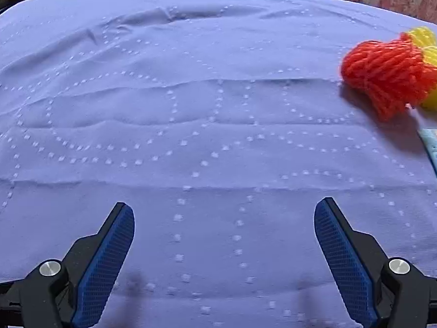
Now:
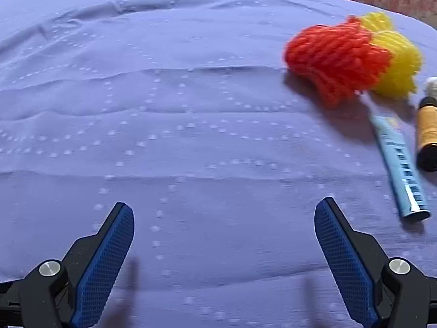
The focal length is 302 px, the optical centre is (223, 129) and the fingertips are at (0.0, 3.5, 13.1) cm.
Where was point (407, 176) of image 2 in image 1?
out of view
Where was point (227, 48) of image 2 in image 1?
[282, 59]
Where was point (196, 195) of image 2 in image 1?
[272, 205]
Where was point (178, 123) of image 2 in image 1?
[248, 134]
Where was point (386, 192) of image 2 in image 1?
out of view
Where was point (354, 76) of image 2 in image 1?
[408, 92]
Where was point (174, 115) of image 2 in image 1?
[243, 126]
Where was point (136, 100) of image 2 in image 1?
[203, 111]
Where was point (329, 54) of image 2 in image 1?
[386, 71]
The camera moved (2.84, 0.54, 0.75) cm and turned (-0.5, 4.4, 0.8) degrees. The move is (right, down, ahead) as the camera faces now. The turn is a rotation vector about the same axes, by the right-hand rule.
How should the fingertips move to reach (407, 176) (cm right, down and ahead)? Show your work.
In image 1: out of view, so can't triangulate
Depth: about 15.5 cm
Right of the camera: about 11.0 cm
Down from the camera: about 2.8 cm
Offset = (right, down, depth) - fingertips = (11.0, 2.8, 15.5) - (0.0, 3.5, 13.1) = (11.0, -0.7, 2.4) cm
Between the fingers? no
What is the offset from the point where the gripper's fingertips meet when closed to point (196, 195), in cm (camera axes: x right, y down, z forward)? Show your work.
In image 1: (272, 205)
Lens distortion: small
Corrected for the turn = (272, 205) rotated by (0.5, -4.4, -0.8) degrees = (249, 201)
Disparity in x = 249 - 196 = 53 px
Pixels from centre = 249 - 223 = 26 px
Depth = (focal length * move right - pixels from centre * move ahead) / disparity = (302 * 2.84 - 26 * 0.75) / 53 = (857.68 - 19.5) / 53 = 838.18 / 53 = 15.8 cm
Right of the camera = (x - centre x) * depth / focal length = (196 - 223) * 15.8 / 302 = -1.4 cm
Down from the camera = (y - centre y) * depth / focal length = (195 - 129) * 15.8 / 302 = 3.5 cm
Offset = (right, down, depth) - fingertips = (-1.4, 3.5, 15.8) - (0.0, 3.5, 13.1) = (-1.4, 0.0, 2.7) cm
Between the fingers? no
